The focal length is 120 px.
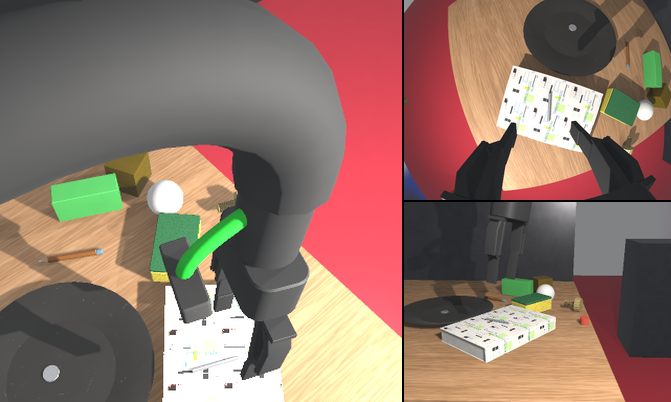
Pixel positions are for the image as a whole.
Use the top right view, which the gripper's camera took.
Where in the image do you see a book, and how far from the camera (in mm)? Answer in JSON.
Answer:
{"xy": [534, 104], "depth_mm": 255}

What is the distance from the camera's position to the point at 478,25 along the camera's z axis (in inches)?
11.33

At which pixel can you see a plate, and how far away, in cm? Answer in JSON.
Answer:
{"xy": [567, 44], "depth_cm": 26.7}

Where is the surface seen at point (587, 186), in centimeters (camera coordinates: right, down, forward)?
(61.5, 105.4, 110.7)

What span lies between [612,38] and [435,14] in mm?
2634

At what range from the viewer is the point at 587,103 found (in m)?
0.246

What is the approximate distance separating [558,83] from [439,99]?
5.413ft

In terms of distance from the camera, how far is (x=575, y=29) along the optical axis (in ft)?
0.862

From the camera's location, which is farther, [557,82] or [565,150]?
[565,150]

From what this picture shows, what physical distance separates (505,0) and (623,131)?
52.8 centimetres

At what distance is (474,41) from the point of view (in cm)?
29.1

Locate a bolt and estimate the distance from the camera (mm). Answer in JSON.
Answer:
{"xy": [628, 145], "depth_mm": 246}

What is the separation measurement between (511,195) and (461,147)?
2.920 ft

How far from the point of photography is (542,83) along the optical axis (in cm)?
25.2

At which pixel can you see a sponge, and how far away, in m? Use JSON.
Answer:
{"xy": [619, 107], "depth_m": 0.232}

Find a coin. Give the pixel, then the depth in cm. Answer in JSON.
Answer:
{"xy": [572, 27], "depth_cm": 26.1}

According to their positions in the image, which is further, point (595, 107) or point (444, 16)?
point (444, 16)

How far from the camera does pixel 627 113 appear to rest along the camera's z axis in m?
0.230

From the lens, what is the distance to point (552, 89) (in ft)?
0.823

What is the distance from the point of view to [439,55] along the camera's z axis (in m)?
1.186

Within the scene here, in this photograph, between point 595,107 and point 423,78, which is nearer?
point 595,107

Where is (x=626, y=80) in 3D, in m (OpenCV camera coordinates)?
(0.242, -0.052, 0.262)

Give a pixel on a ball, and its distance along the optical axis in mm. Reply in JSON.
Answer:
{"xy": [645, 110], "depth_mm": 214}
